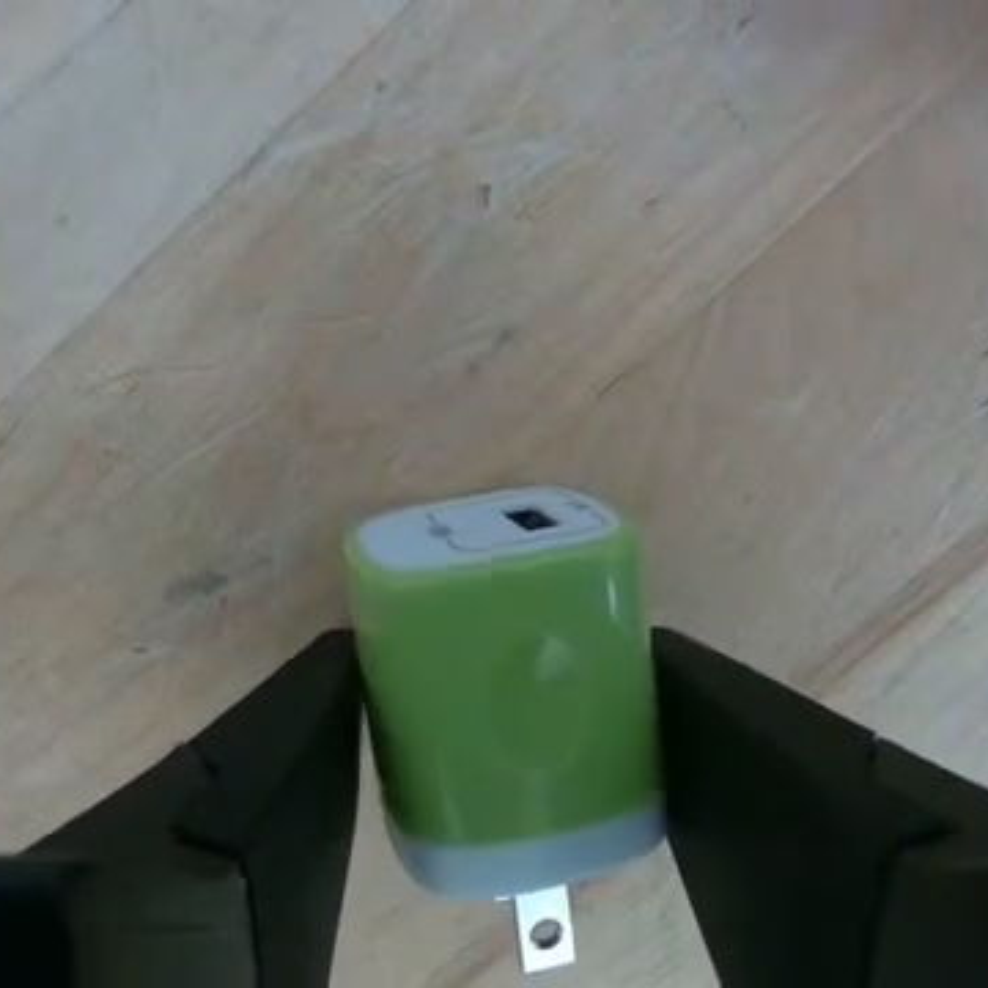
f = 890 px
the small green charger block breadth (centimetres) ... 2.8
camera-to-small green charger block distance (centimetres) ... 8.2
the small green charger block maximum length (centimetres) ... 4.1
the metal prong depth (from camera) (centimetres) ... 11.5
